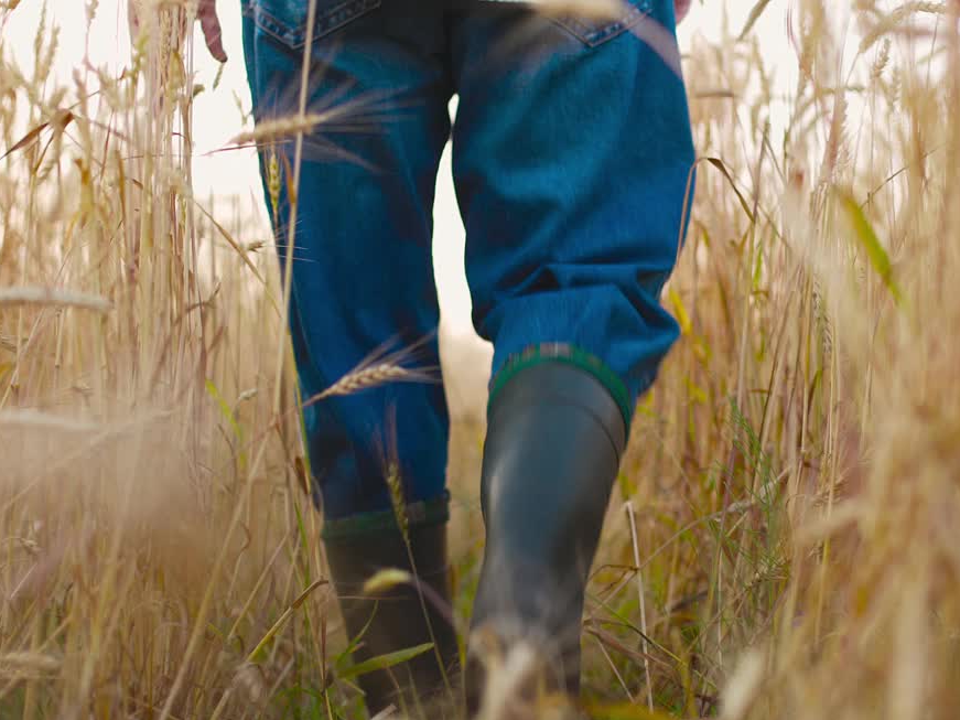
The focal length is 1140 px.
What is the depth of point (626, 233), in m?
1.281
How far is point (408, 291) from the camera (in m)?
1.477
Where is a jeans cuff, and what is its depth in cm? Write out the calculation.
Pixel: (573, 361)
Edges: (510, 356), (629, 391)
Size in pixels = √((629 - 510)² + (391 - 356)²) = 124 px
Real size ≈ 13.1 cm
Depth = focal length · real size / size in pixels = 1140 · 13.1 / 124 = 120.4 cm
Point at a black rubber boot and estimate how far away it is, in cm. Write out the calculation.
Pixel: (542, 512)
Edges: (472, 712), (562, 365)
Size in pixels = √((562 - 472)² + (712 - 365)²) = 358 px
Real size ≈ 34.5 cm
Depth = focal length · real size / size in pixels = 1140 · 34.5 / 358 = 109.9 cm
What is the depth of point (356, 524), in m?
1.494
